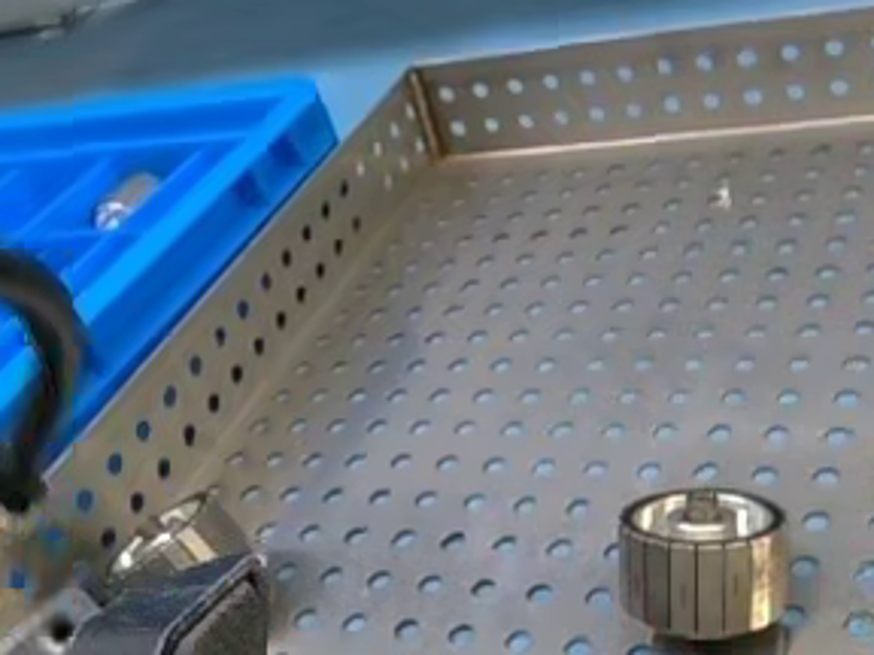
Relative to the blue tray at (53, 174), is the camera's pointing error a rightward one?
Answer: yes
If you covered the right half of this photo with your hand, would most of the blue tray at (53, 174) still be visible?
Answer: yes
